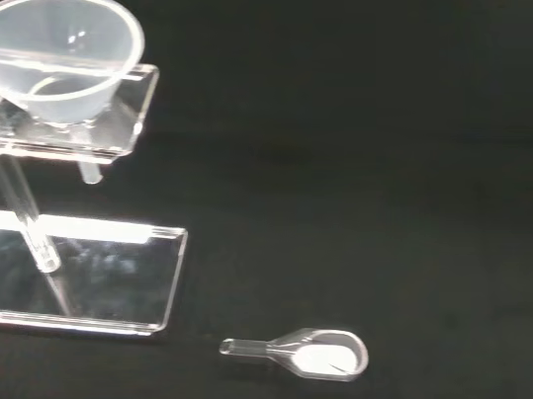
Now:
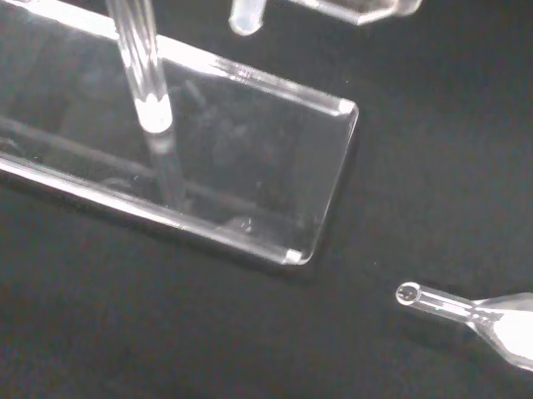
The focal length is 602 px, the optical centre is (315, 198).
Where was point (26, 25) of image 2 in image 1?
out of view
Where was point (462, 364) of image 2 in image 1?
[271, 387]
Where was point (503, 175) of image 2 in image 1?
[289, 263]
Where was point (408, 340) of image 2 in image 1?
[233, 379]
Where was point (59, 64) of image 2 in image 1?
out of view
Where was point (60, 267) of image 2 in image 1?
out of view
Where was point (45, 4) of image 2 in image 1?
out of view
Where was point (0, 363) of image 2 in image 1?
out of view
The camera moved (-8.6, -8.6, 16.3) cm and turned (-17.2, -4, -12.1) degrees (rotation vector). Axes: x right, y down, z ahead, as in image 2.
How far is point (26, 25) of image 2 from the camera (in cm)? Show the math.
In image 1: out of view, so can't triangulate
Depth by eye ~ 33.0 cm
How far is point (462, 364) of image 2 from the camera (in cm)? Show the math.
In image 1: (271, 387)
Lens distortion: small
Corrected for the turn = (271, 387) rotated by (17.2, 4, 12.1) degrees = (296, 193)
Shift in y = 193 - 364 = -171 px
Pixels from centre = 193 - 198 = -5 px
Depth = (focal length * move down - pixels from centre * move ahead) / shift = (602 * (-8.6) - (-5) * 16.3) / (-171) = (-5177.2 - (-81.5)) / (-171) = -5095.7 / (-171) = 29.8 cm
